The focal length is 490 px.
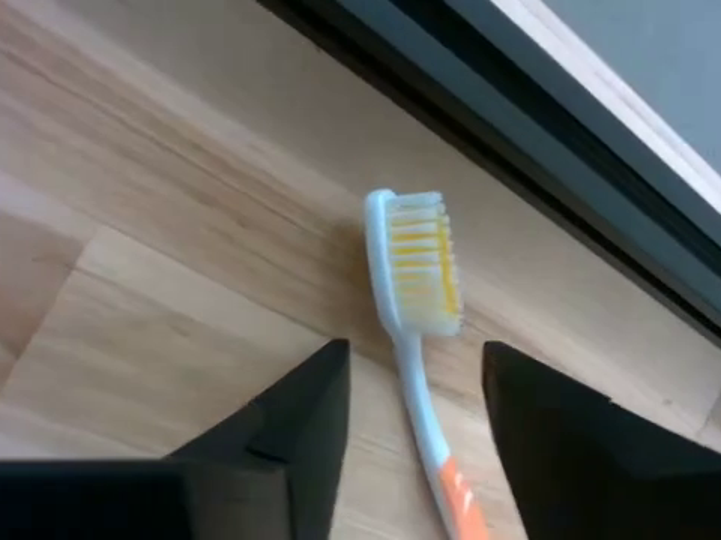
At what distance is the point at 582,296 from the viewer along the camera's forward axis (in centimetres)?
12.7

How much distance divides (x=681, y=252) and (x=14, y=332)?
14.6 centimetres

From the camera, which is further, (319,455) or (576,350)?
(576,350)

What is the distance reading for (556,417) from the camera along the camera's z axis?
7.1 centimetres

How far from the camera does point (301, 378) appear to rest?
8.4 cm

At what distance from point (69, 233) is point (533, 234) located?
10.0cm

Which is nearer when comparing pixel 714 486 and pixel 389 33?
pixel 714 486

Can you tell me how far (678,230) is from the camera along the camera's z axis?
0.117 m

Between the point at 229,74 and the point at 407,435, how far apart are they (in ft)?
0.288

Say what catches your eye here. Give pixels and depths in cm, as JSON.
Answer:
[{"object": "orange-bristled toothbrush", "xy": [416, 333], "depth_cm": 10.5}, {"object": "black frame rail", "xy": [518, 120], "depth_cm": 10.0}]

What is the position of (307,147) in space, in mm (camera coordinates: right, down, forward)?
(-11, -25, 99)

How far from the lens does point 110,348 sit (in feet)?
0.303

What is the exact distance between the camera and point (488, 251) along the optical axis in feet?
0.380

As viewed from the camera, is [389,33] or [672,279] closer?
[389,33]

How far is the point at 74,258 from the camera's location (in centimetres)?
8.8

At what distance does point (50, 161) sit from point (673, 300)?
15.6cm

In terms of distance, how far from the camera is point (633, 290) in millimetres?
132

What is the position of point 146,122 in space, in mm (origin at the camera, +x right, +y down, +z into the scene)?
(-39, -27, 89)
